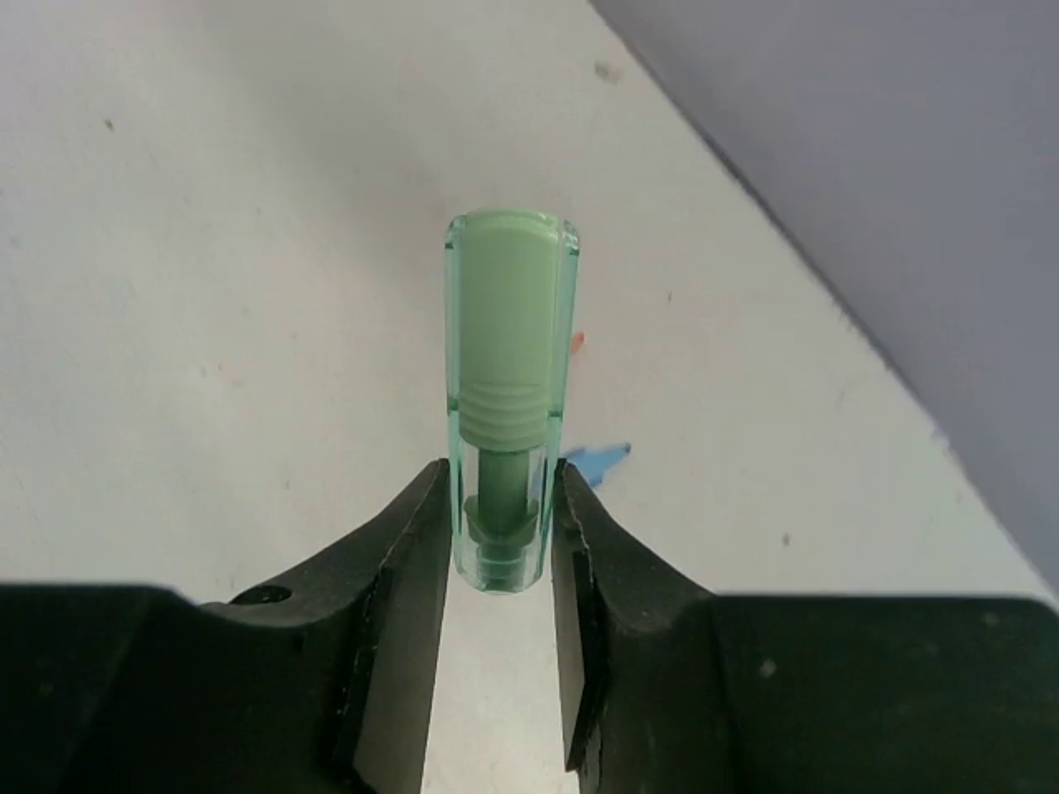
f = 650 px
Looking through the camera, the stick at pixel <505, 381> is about 13.2 cm away.
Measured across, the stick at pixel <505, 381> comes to 2.5 cm.
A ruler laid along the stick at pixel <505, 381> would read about 8.4 cm.
